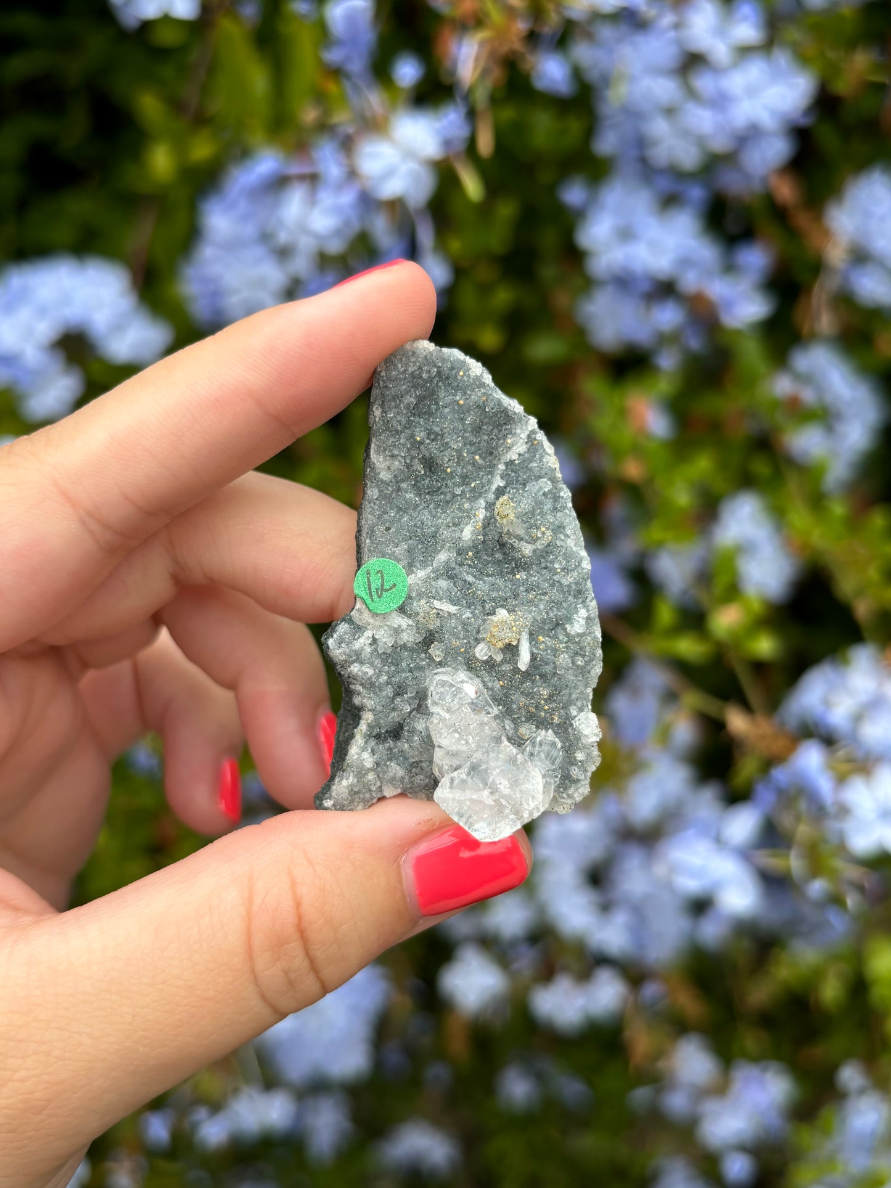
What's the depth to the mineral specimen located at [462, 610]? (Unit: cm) 19.0cm.
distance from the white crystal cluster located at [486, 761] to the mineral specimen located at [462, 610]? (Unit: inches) ~0.8in
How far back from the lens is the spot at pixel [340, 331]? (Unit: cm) The camera is 19.4cm from the spot at pixel [340, 331].
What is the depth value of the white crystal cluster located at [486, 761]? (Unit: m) Somewhere near 0.183m.
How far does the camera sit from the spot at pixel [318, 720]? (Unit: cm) Approximately 23.5cm.
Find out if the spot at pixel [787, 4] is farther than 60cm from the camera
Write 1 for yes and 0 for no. 0
